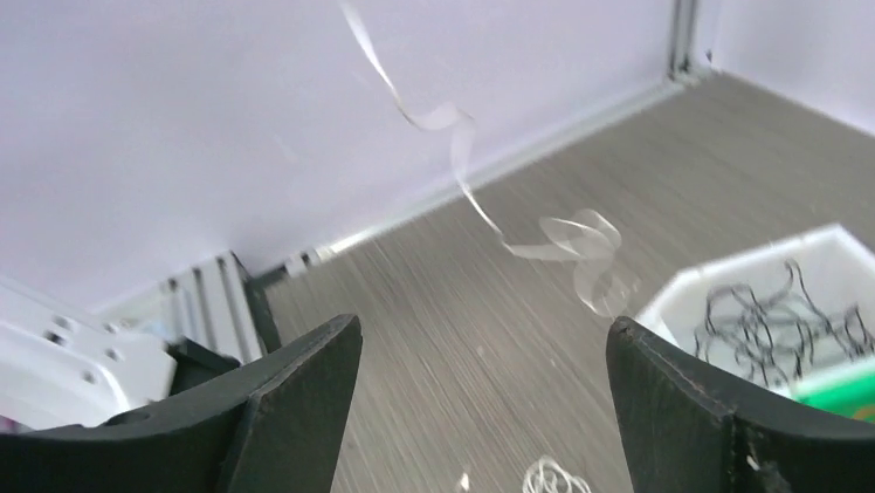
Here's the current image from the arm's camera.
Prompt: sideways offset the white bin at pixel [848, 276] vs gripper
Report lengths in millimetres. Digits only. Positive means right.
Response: 284

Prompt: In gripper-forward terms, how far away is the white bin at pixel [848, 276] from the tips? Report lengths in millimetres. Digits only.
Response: 161

